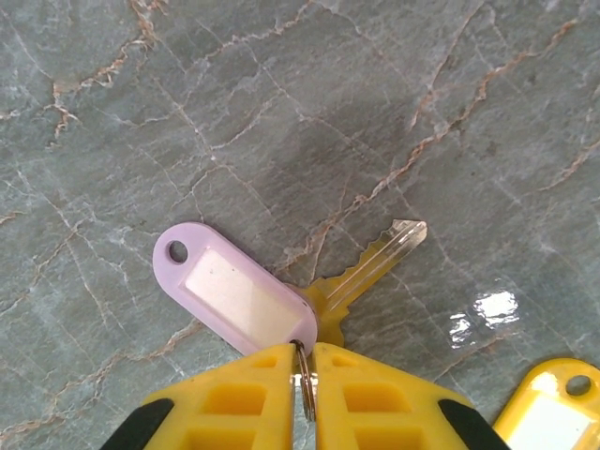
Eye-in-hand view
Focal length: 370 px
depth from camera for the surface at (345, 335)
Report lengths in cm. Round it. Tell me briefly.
10 cm or so.

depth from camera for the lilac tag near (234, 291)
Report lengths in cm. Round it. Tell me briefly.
9 cm or so.

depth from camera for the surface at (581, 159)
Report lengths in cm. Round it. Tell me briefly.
8 cm or so.

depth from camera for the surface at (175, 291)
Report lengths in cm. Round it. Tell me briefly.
10 cm or so.

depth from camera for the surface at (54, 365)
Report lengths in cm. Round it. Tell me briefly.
11 cm or so.

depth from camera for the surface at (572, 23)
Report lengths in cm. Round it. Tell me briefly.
8 cm or so.

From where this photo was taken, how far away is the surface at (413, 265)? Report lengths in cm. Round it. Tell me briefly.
About 9 cm.

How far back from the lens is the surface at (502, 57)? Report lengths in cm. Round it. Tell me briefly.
8 cm.

